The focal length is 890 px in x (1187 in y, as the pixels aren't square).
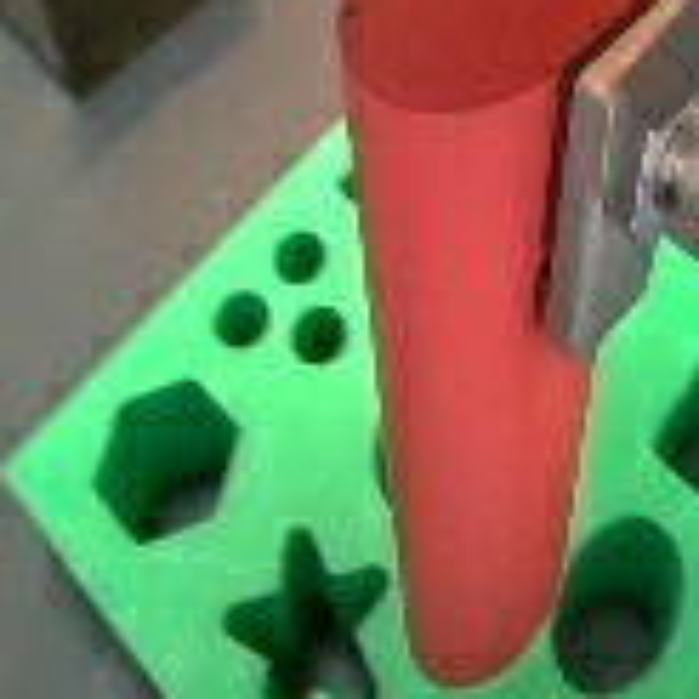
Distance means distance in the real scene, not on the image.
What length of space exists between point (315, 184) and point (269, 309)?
0.170ft

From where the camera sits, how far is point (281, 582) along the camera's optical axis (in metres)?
0.309

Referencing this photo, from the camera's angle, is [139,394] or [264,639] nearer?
[264,639]

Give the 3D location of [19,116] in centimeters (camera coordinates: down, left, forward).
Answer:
(-9.3, 17.5, 49.7)

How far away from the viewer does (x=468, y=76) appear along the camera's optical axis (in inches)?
4.64

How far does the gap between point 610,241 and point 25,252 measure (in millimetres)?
384

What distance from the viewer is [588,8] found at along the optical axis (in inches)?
4.75

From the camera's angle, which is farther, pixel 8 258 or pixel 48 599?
pixel 8 258

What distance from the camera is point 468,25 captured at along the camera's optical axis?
0.121 m

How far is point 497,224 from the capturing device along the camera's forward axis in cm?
12.8

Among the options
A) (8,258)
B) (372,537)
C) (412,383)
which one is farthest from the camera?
(8,258)

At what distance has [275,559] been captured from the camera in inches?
12.22

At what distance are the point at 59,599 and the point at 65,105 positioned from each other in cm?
22.0

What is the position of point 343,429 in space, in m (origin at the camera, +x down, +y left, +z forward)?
(0.022, 0.001, 0.332)

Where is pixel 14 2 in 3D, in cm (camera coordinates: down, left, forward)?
(-14.8, 18.9, 52.9)

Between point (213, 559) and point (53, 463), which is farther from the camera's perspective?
point (53, 463)

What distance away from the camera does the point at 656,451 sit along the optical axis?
326mm

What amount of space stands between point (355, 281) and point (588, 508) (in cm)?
11.7

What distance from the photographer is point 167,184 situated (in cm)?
46.5

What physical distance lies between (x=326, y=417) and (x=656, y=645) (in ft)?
0.461

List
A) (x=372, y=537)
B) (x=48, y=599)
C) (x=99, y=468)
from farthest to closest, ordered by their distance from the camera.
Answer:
(x=48, y=599) → (x=99, y=468) → (x=372, y=537)

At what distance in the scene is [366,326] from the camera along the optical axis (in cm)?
35.1

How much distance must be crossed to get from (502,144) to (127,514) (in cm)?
27.1
